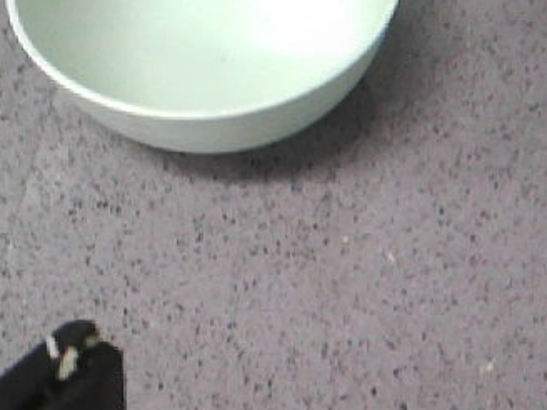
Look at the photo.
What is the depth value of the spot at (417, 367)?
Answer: 26.1 cm.
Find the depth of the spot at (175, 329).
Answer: 27.3 cm.
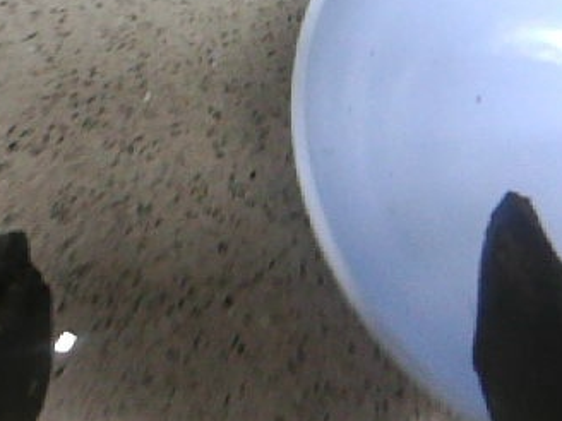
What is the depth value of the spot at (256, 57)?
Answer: 22.3 cm.
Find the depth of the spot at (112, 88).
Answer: 21.9 cm.
